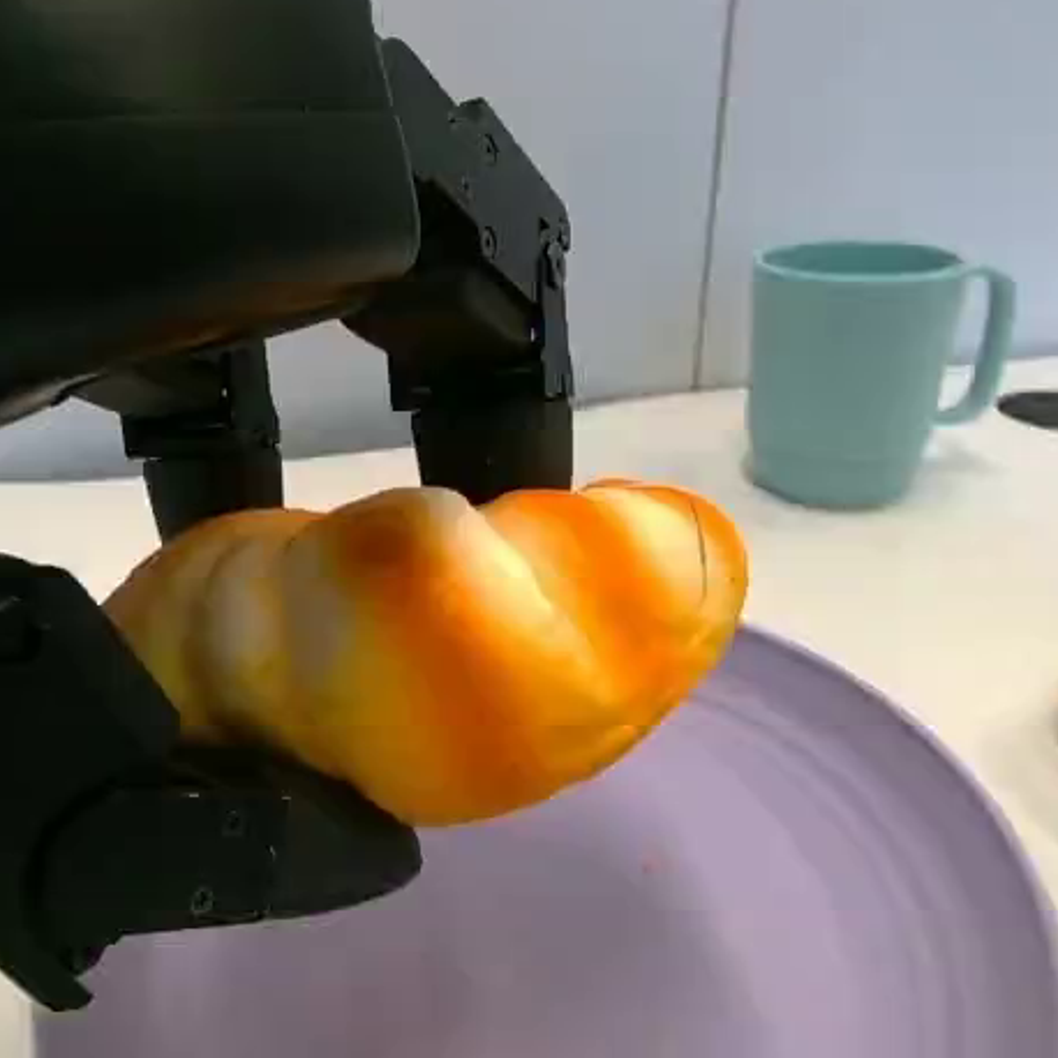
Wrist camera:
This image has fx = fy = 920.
The span of the mug at (860, 366) from edge to edge is 82 millimeters.
